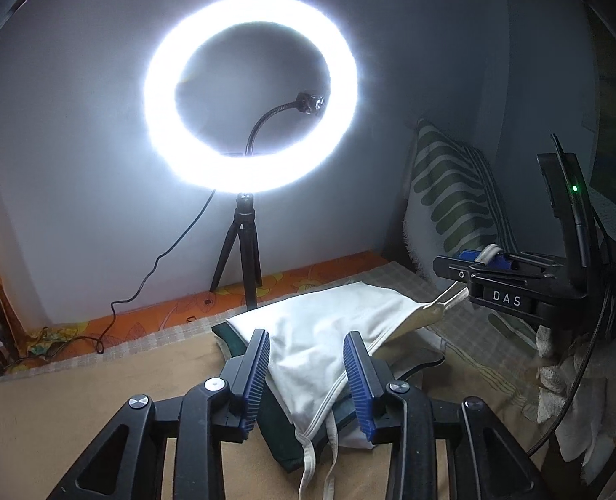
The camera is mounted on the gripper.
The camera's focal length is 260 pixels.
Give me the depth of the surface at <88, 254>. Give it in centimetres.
Approx. 29.7 cm.

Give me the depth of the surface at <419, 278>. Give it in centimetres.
Approx. 62.4 cm.

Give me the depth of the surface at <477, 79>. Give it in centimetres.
Approx. 71.8 cm.

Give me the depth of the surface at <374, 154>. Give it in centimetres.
Approx. 58.5 cm.

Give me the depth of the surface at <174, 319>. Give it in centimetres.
Approx. 38.6 cm.

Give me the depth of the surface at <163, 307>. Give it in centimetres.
Approx. 40.6 cm.

